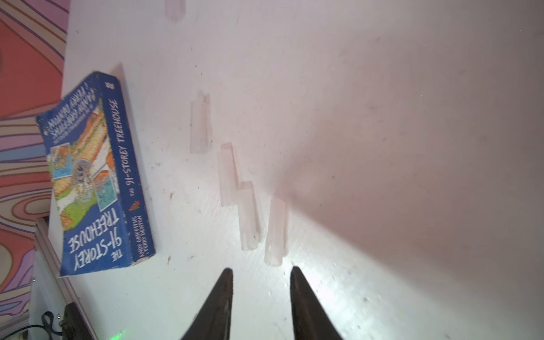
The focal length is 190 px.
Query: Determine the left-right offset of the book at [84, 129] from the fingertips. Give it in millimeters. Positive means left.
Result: 205
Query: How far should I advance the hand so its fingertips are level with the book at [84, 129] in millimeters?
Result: 148
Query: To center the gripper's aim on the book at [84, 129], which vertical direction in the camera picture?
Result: up
